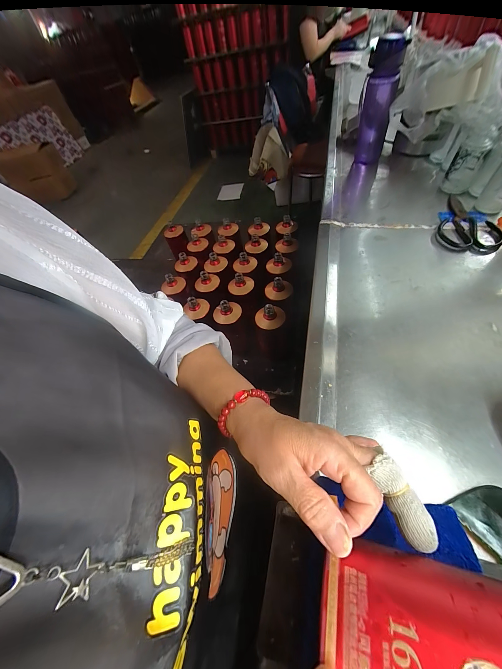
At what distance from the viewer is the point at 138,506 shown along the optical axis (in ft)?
0.483

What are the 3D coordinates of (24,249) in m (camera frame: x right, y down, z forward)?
(-0.152, -0.058, 0.161)

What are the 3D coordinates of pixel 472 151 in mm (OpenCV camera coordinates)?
(494, -408, 533)

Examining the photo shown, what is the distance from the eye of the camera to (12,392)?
0.419ft

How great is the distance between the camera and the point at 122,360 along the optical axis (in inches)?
7.73

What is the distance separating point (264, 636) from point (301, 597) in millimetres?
38

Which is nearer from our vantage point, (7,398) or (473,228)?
(7,398)

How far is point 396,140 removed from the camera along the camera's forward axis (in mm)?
713

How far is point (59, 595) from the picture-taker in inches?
4.66

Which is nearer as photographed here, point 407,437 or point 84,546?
point 84,546

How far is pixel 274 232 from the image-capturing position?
34.88 inches

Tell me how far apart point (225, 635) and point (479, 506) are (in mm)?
281

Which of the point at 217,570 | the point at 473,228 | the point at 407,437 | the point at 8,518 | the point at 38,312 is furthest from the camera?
the point at 473,228

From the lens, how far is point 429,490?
24.7 cm

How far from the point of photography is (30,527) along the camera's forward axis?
0.366 feet

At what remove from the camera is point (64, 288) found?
173mm

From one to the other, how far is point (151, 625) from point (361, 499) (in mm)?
140

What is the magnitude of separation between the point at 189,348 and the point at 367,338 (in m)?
0.596

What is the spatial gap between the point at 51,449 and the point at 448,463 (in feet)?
1.165

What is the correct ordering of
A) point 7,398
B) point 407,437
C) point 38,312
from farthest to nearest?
point 407,437, point 38,312, point 7,398

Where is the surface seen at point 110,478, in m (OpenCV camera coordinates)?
(-0.082, 0.083, 0.139)

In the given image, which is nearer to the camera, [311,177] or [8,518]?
[8,518]

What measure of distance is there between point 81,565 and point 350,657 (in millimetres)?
145
